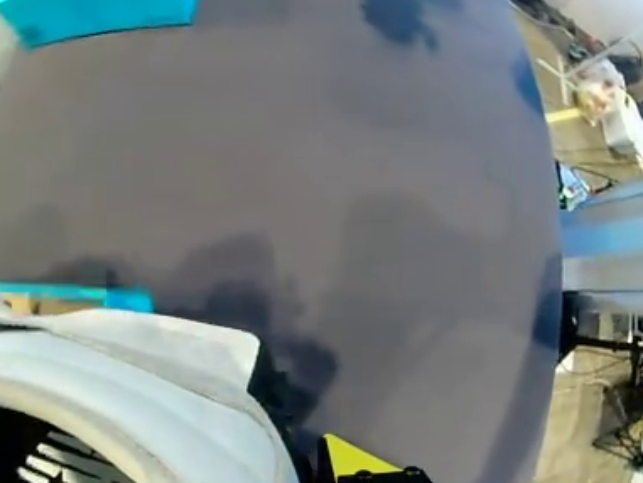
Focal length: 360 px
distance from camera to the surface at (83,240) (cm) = 37.5
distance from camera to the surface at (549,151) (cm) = 56.4
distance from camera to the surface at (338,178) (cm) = 45.7
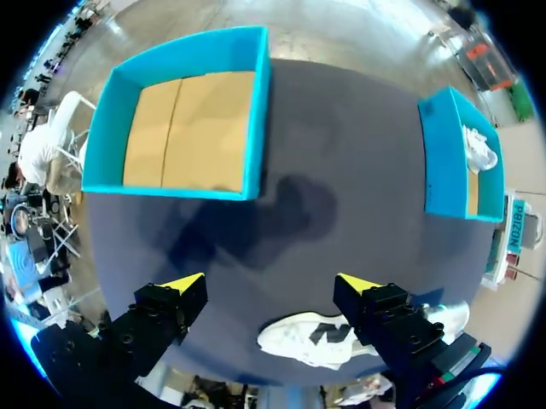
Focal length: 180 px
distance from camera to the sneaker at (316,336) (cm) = 30.2
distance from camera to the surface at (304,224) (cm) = 34.4
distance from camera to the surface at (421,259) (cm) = 34.2
